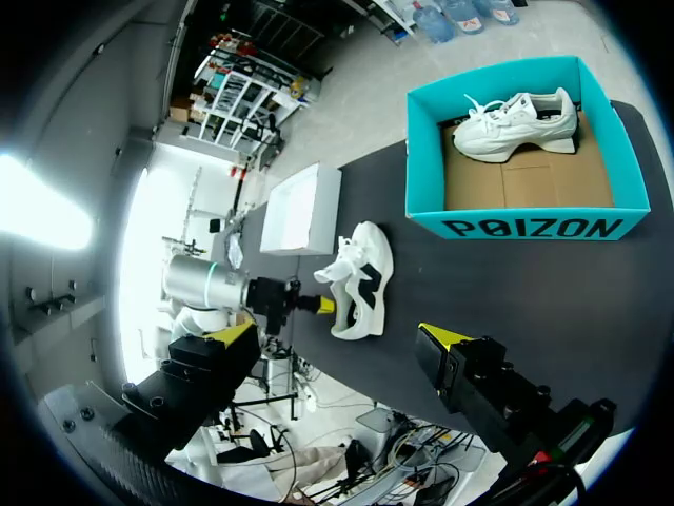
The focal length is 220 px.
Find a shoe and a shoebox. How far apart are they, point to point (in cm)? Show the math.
Shoe: pixel (363, 278), depth ≈ 49.7 cm
Shoebox: pixel (527, 224), depth ≈ 23.1 cm
Difference across the image ≈ 23.4 cm
Depth difference = 49.7 − 23.1 = 26.6 cm
Distance = √(difference across the image² + depth difference²) = √(23.4² + 26.6²) = 35.4 cm
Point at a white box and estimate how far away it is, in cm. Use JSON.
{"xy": [300, 209], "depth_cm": 90.1}
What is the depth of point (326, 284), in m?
0.705
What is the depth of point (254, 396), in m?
2.226
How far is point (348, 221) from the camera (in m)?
0.679
